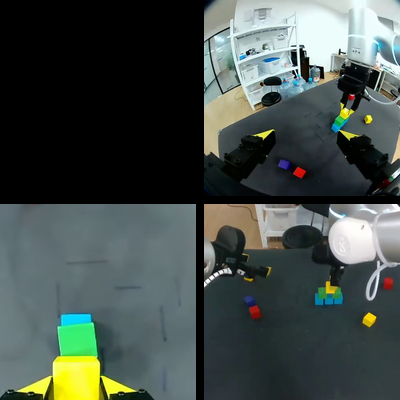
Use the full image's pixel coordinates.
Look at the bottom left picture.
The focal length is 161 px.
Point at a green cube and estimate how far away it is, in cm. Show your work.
Location: (76, 340)
Edges: (59, 342), (95, 339)
Size in pixels = sqrt((95 - 59)^2 + (342 - 339)^2) = 36 px
Actual size ≈ 3.0 cm
Distance = focal length * actual size / size in pixels = 161 * 3.0 / 36 = 13.4 cm
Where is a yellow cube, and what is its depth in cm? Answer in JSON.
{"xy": [75, 379], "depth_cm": 9.9}
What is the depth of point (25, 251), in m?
0.196
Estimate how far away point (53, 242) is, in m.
0.196
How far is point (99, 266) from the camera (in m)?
0.193
